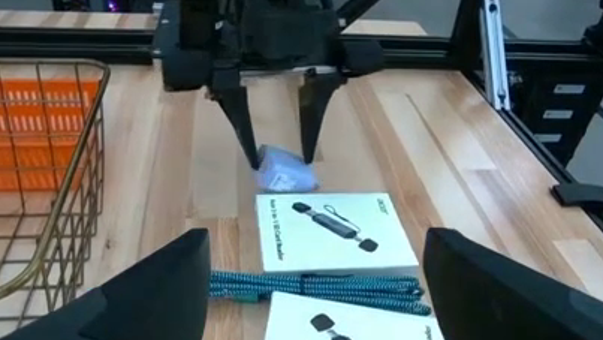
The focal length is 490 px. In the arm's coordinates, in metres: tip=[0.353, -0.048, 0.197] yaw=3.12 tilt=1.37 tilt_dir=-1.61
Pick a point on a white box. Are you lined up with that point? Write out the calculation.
White box: pixel (323, 333)
Spot straight below the gripper: below the image
Error right in the image ~ 0.030 m
Error up in the image ~ 0.123 m
Image right, in the arm's axes = (cos(yaw), sin(yaw)) = (cos(3.12), sin(3.12)) = (-1.000, 0.022)
Image up, in the arm's axes = (-sin(yaw), cos(yaw)) = (-0.022, -1.000)
Move = error right * image right + error up * image up = 0.030 * (-1.000, 0.022) + 0.123 * (-0.022, -1.000) = (-0.033, -0.122) m
Target = tip + move = (0.353, -0.048) + (-0.033, -0.122) = (0.320, -0.170) m
Distance to move = sqrt((-0.033)**2 + (-0.122)**2) = 0.126 m
Lined up (within 0.02 m)? 0.126 >= 0.02, so no
